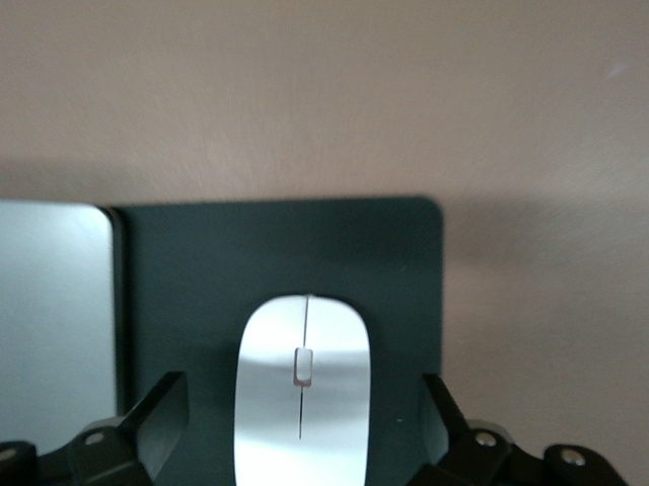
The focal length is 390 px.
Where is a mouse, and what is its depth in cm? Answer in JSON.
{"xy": [302, 369], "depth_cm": 17.7}
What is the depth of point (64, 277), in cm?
17.7
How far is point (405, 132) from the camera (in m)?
0.18
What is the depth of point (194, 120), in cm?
17.9
